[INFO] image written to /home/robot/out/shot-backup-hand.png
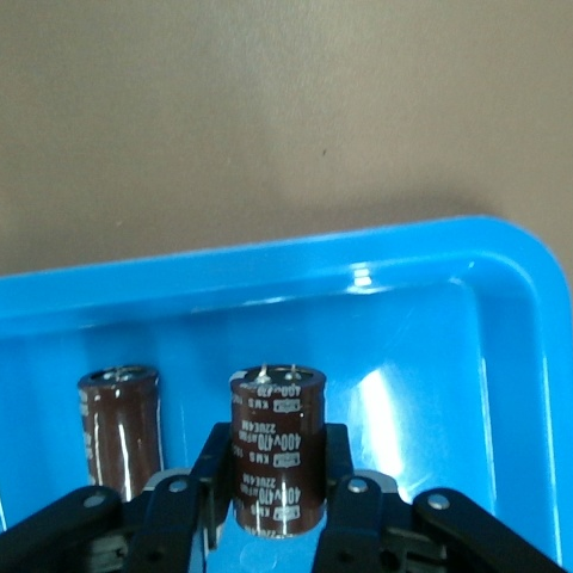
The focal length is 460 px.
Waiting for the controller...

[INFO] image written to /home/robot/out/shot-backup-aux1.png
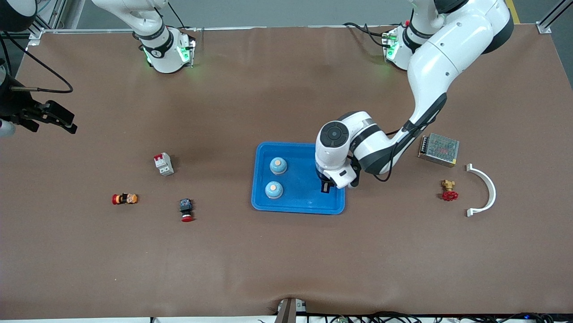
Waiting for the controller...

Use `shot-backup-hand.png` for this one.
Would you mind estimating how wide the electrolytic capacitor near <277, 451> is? Roughly 1.1 inches.
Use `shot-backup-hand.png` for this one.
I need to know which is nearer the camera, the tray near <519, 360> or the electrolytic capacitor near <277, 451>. The electrolytic capacitor.
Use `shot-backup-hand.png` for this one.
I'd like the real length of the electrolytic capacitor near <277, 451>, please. Roughly 2.0 inches.
